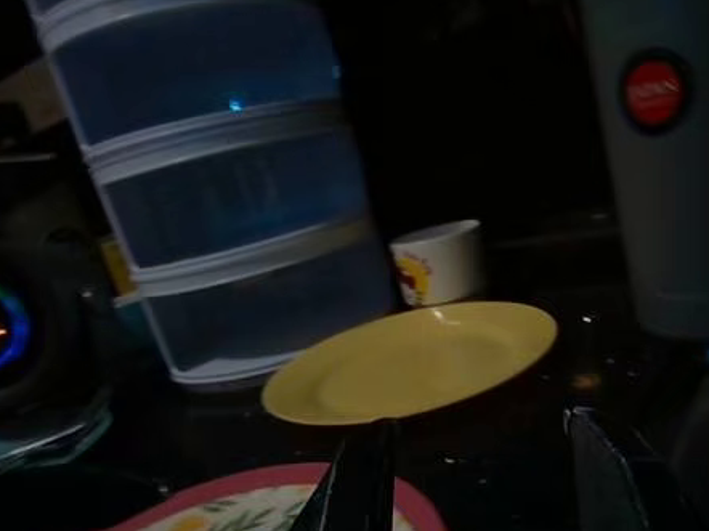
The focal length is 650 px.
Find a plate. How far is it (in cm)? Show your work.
Location: (411, 363)
Opposite edges: (263, 402), (556, 324)
Span in pixels = √((556 − 263)² + (402 − 324)²) = 303 px
Actual span ≈ 21.3 cm
Distance = focal length × actual span ÷ span in pixels = 650 × 21.3 ÷ 303 = 45.7 cm
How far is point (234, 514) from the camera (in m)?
0.32
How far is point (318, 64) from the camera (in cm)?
58.8
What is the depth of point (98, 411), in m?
0.52
